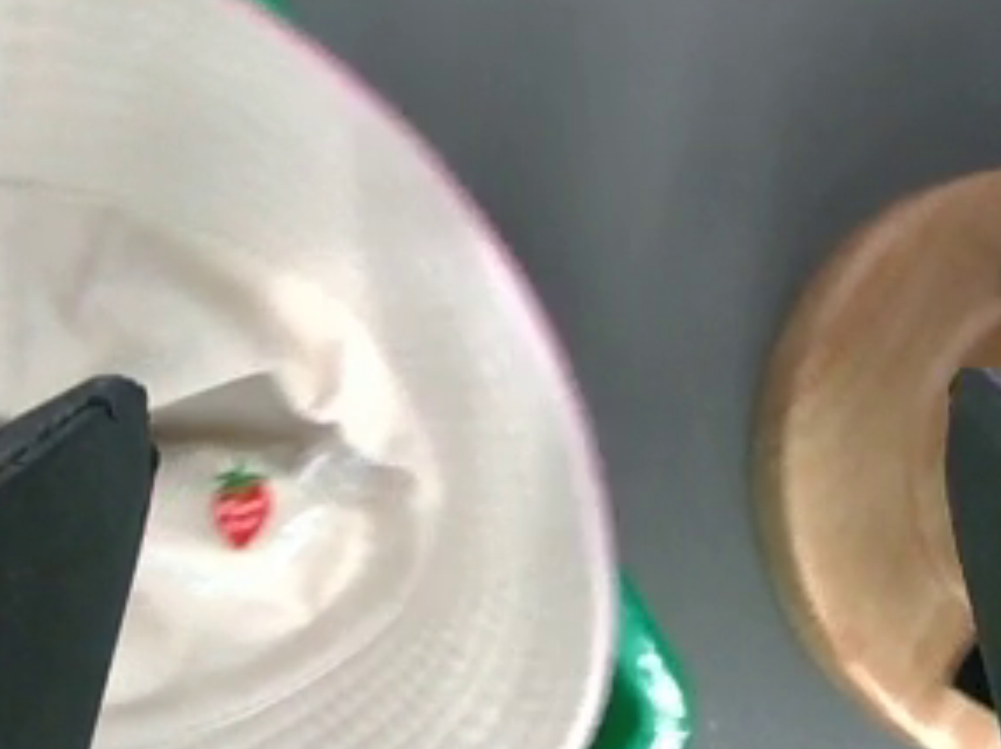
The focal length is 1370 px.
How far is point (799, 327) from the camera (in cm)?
33.9
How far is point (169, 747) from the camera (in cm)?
28.7
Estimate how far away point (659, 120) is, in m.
0.344
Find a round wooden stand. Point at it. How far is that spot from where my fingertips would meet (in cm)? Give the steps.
Where the fingertips would meet: at (541, 406), depth ≈ 14.9 cm
Round wooden stand: at (915, 306), depth ≈ 33.5 cm
Forward = object depth - fingertip depth = 33.5 - 14.9 = 18.6 cm
Right of the fingertips ≈ 9.3 cm
Down from the fingertips ≈ 0.0 cm
Straight-line distance = √(forward² + right² + down²) = √(18.6² + 9.3² + 0.0²) = 20.8 cm
